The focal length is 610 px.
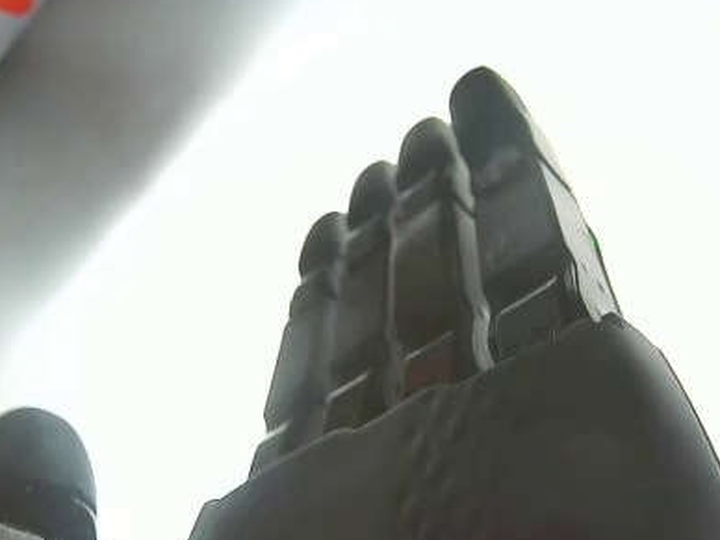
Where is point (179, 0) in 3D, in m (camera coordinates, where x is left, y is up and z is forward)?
(0.096, 0.142, 0.332)

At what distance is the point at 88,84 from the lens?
34.9 cm

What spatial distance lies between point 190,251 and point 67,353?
0.379 ft

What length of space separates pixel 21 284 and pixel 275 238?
0.570 feet

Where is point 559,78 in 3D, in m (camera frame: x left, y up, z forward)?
(-0.100, 0.096, 0.327)

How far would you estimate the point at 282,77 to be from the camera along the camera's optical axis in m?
0.343

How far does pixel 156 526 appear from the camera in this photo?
0.412m

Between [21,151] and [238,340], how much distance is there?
0.565 feet

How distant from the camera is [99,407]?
40.3 cm

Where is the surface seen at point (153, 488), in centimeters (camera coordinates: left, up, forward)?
(14.5, -15.4, 40.9)

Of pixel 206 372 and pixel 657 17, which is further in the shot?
pixel 206 372

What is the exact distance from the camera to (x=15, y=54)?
1.122ft

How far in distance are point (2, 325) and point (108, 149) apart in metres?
0.145

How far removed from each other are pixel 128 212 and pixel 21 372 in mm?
141

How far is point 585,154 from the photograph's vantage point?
33.3 centimetres

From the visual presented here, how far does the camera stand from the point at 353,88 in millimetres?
341

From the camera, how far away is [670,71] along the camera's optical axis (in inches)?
12.55

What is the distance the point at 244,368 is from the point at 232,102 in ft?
0.532

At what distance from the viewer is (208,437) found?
1.310ft
